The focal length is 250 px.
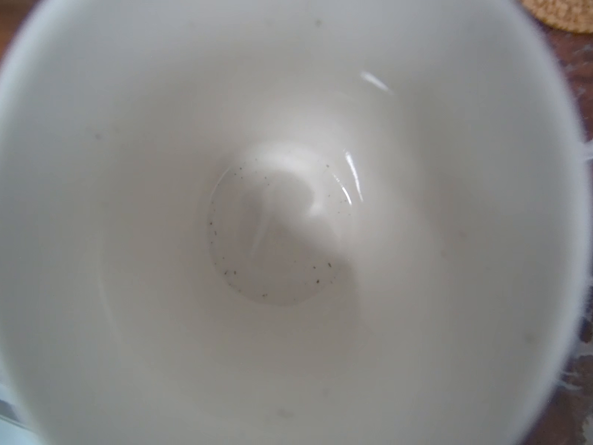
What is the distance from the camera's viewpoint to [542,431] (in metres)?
0.17

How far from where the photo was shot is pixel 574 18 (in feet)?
0.59

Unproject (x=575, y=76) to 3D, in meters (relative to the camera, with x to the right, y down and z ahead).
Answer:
(0.185, -0.091, 0.184)

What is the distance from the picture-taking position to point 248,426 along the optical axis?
82 mm

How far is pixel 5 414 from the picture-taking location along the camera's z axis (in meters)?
0.15

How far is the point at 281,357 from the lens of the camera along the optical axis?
108 mm

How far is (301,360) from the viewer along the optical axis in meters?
0.11

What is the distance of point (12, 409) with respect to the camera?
0.15 meters

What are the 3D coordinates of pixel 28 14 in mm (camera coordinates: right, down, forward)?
(-195, -143, 169)

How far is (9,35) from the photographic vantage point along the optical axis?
0.548 ft

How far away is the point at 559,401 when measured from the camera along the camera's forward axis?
16.6 cm
